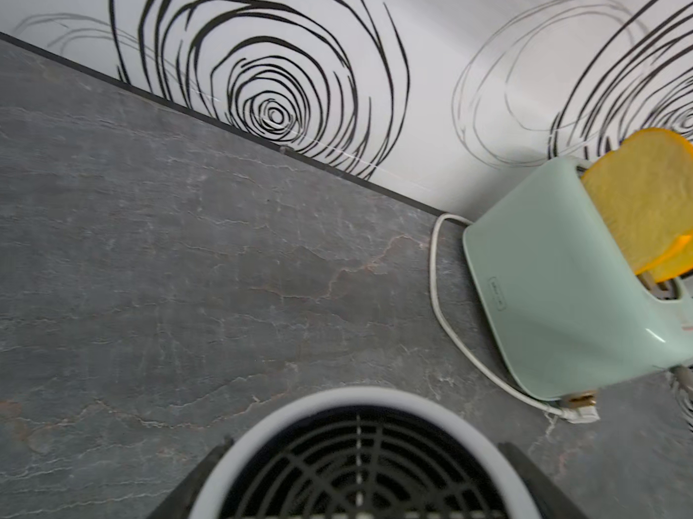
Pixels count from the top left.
Give your best guess for how wide the mint-green toaster is. Measure in meters.
0.154

What depth would a depth sensor at the camera report for the black grille at (362,487) in meters?
0.072

